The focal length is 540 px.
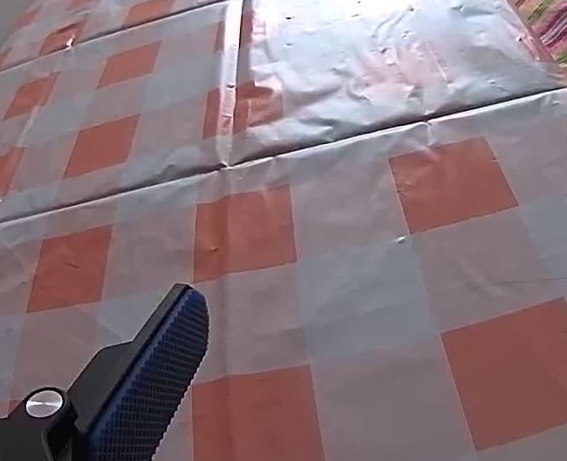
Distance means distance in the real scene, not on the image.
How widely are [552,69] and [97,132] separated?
333mm

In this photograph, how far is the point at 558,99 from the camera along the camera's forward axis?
0.284 m

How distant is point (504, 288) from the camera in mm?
223

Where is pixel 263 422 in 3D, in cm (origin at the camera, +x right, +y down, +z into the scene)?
(-1.1, 8.1, 21.8)

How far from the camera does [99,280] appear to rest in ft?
0.970

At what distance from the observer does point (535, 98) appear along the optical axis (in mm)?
291

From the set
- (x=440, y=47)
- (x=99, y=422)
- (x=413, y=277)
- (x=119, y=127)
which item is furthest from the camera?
(x=119, y=127)

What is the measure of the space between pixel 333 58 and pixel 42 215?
0.236m

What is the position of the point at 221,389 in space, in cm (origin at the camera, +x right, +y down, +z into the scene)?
(-3.0, 7.1, 23.3)

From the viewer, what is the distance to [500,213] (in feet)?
0.817

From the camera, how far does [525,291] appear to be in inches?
8.59

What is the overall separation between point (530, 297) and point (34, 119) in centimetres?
42.2

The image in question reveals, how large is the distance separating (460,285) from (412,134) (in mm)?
108

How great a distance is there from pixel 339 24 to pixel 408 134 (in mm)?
151

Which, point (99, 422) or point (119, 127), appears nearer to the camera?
point (99, 422)

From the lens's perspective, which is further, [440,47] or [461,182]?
[440,47]

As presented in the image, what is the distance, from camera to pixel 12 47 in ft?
1.905

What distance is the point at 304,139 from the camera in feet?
1.060

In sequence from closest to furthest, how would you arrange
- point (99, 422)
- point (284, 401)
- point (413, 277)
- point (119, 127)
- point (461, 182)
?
point (99, 422), point (284, 401), point (413, 277), point (461, 182), point (119, 127)

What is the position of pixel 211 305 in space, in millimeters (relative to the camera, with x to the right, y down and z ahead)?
(-36, 37, 264)

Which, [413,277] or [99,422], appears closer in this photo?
[99,422]

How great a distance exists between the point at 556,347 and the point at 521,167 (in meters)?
0.106

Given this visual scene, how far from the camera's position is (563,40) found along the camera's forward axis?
14.13 inches
